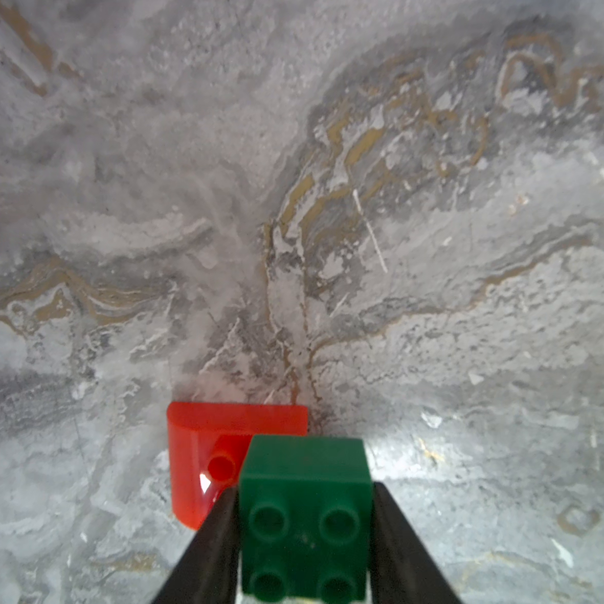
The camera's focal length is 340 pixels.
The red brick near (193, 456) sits 4 centimeters from the gripper's fingertips.
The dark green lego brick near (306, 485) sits 2 centimeters from the gripper's fingertips.
